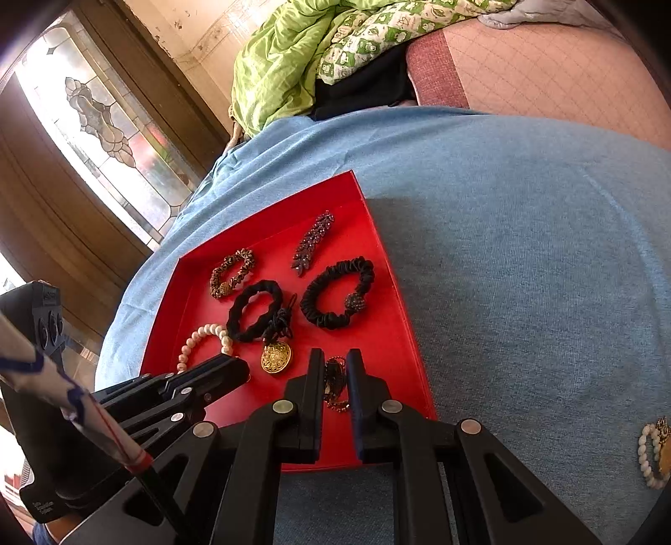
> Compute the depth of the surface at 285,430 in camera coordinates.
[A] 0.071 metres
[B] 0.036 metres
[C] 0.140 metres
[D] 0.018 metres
A
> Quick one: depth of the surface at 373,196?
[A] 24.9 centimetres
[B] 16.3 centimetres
A
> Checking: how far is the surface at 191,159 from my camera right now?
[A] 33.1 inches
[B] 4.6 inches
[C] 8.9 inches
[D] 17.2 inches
A
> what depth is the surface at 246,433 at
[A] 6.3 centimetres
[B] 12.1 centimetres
A
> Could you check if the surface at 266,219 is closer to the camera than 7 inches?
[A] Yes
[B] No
B
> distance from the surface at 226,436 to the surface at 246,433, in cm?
1.0 centimetres
